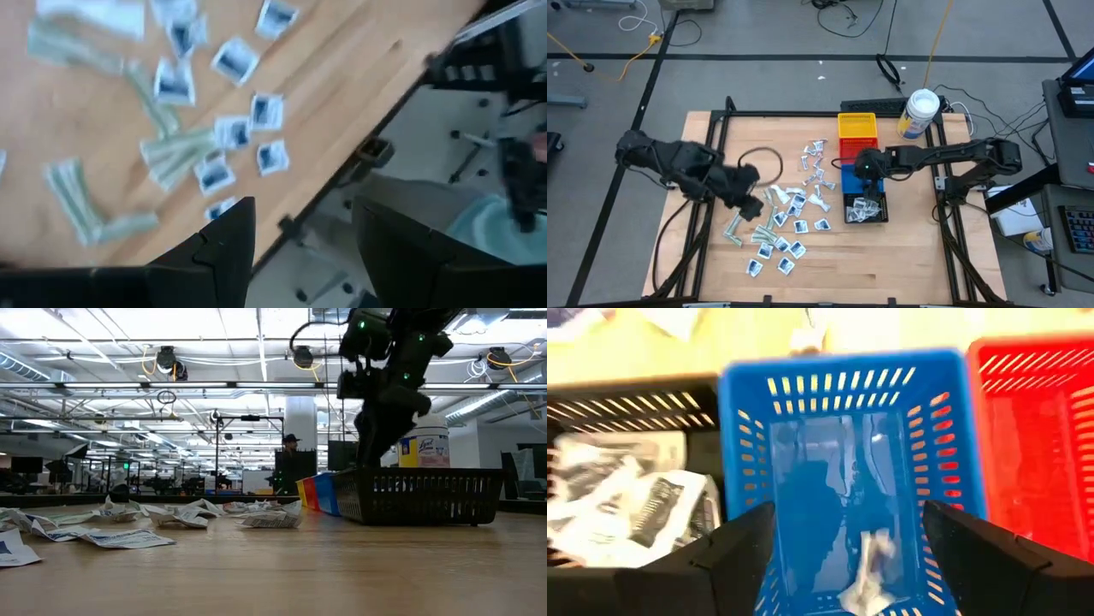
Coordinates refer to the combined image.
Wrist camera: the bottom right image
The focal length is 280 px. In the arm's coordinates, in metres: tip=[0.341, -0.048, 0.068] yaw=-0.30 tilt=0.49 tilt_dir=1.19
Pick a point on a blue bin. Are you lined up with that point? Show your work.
Blue bin: pixel (743, 437)
Going straight down, the gripper lands at: (834, 507)
Error right in the picture ≈ -0.047 m
Error up in the picture ≈ 0.033 m
Picture right, in the arm's axes = (cos(yaw), sin(yaw)) = (cos(-0.30), sin(-0.30)) = (0.955, -0.296)
Picture up, in the arm's axes = (-sin(yaw), cos(yaw)) = (0.296, 0.955)
Move = error right · picture right + error up · picture up = -0.047 · (0.955, -0.296) + 0.033 · (0.296, 0.955) = (-0.035, 0.045) m
Goal = tip + move = (0.341, -0.048) + (-0.035, 0.045) = (0.306, -0.003) m
Length of the move = √((-0.035)² + 0.045²) = 0.057 m
Lined up (within 0.02 m)? 0.057 ≥ 0.02, so no
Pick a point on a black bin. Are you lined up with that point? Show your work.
Black bin: pixel (632, 402)
Going straight down, the gripper lands at: (834, 507)
Error right in the picture ≈ -0.100 m
Error up in the picture ≈ 0.050 m
Picture right, in the arm's axes = (cos(yaw), sin(yaw)) = (cos(-0.30), sin(-0.30)) = (0.955, -0.296)
Picture up, in the arm's axes = (-sin(yaw), cos(yaw)) = (0.296, 0.955)
Move = error right · picture right + error up · picture up = -0.100 · (0.955, -0.296) + 0.050 · (0.296, 0.955) = (-0.081, 0.077) m
Goal = tip + move = (0.341, -0.048) + (-0.081, 0.077) = (0.260, 0.029) m
Length of the move = √((-0.081)² + 0.077²) = 0.112 m
Lined up (within 0.02 m)? 0.112 ≥ 0.02, so no
